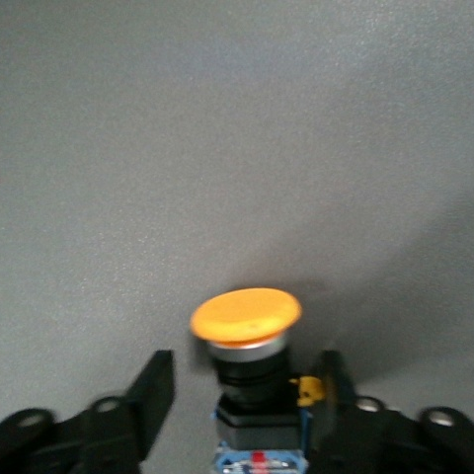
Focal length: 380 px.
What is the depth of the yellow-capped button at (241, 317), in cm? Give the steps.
Actual size ≈ 4.0 cm
Edges: (191, 329), (298, 304)
Size in pixels = sqrt((298 - 191)^2 + (329 - 304)^2) = 110 px
Depth = focal length * actual size / size in pixels = 380 * 4.0 / 110 = 13.8 cm
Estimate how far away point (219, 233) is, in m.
0.16
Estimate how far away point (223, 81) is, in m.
0.15
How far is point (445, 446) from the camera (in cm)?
9.3
